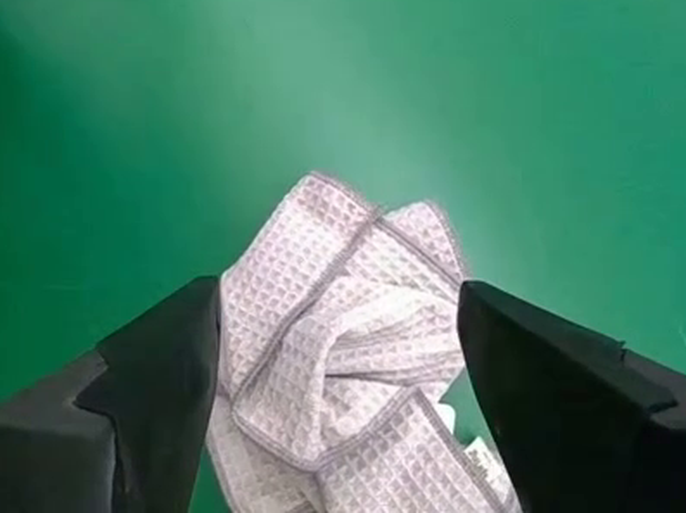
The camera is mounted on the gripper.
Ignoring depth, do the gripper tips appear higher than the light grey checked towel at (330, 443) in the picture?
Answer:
Yes.
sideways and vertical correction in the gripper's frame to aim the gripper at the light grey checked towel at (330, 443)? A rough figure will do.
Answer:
Right 1 cm, down 15 cm.
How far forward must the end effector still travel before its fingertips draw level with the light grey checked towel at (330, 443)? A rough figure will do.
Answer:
Roughly 12 cm.
